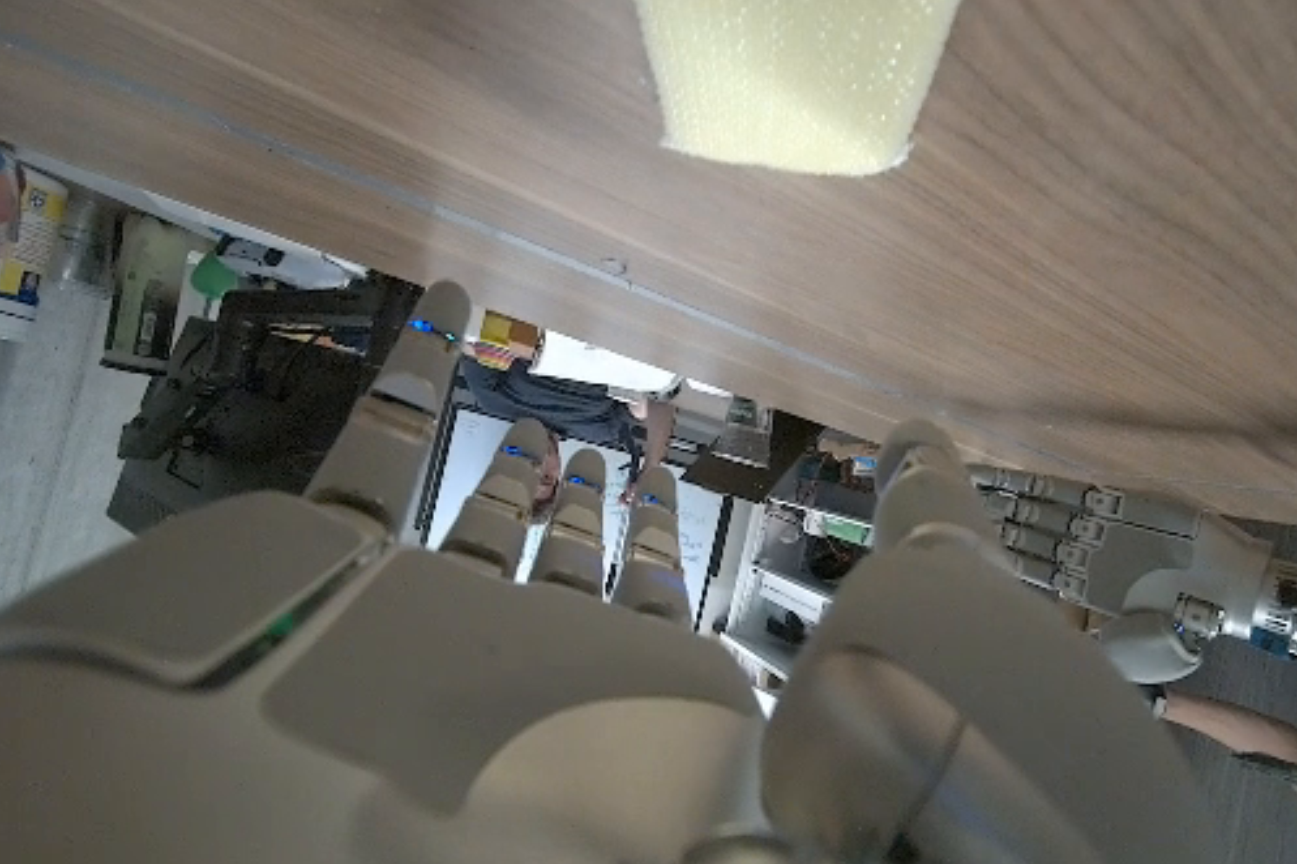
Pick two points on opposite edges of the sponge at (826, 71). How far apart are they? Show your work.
Actual size ≈ 7.1 cm
Edge pixels: (651, 71), (935, 71)
Apparent size = 935 - 651 = 284 px
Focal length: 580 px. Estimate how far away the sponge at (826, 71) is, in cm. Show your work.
Depth = focal length · actual size / apparent size = 580 · 7.1 / 284 = 14.5 cm
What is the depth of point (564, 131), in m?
0.230
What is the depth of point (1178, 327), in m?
0.262
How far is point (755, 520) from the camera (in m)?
2.623
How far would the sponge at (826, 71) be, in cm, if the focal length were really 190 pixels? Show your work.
Depth = focal length · actual size / apparent size = 190 · 7.1 / 284 = 4.8 cm
